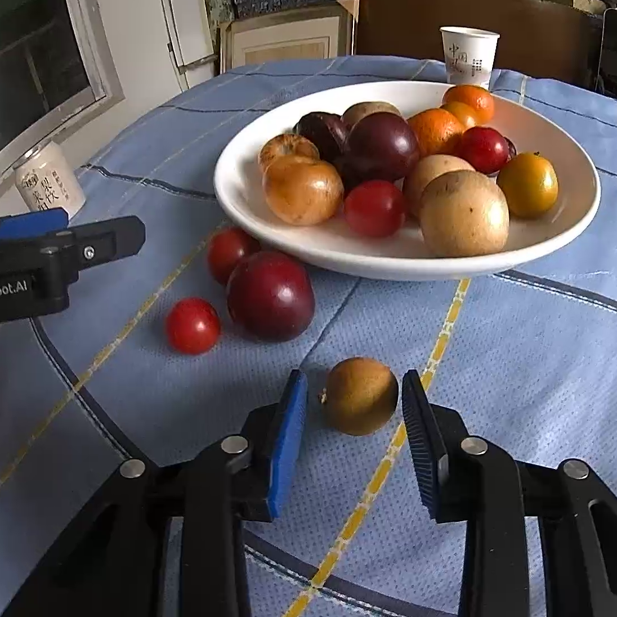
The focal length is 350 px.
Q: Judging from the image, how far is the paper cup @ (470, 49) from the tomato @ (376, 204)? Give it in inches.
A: 12.0 inches.
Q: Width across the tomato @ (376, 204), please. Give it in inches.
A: 1.2 inches.
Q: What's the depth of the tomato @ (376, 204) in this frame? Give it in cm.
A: 16.7 centimetres.
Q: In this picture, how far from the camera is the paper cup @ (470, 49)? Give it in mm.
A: 314 millimetres.
